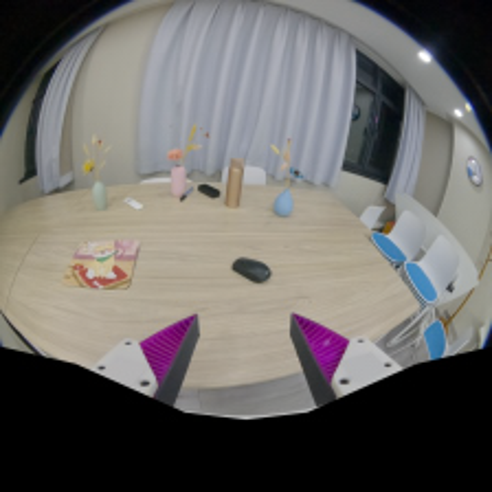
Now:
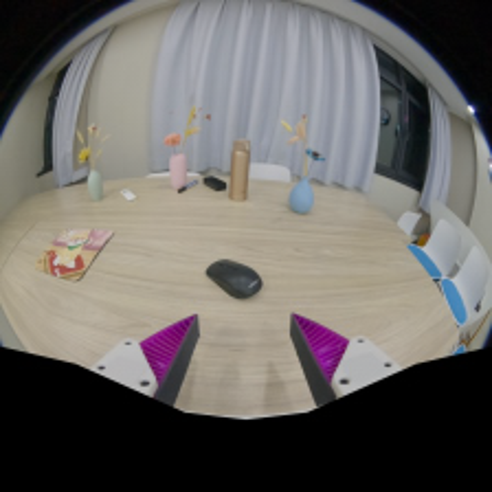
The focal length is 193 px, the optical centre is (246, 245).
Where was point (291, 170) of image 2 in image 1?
[266, 170]
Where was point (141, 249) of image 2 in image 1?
[173, 255]
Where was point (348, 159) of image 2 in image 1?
[318, 159]
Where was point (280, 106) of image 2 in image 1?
[259, 113]
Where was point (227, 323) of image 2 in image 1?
[255, 300]
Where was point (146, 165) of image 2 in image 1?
[132, 168]
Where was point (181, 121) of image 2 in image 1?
[167, 127]
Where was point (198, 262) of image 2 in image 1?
[222, 261]
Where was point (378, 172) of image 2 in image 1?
[345, 169]
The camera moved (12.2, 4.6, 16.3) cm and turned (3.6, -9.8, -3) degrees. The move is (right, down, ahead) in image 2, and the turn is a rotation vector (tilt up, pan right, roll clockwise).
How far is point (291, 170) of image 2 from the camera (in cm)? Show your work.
In image 1: (266, 170)
Lens distortion: too large to triangulate
Depth ≈ 130.5 cm
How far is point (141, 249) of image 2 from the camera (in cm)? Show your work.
In image 1: (173, 255)
Lens distortion: too large to triangulate
Depth ≈ 39.9 cm
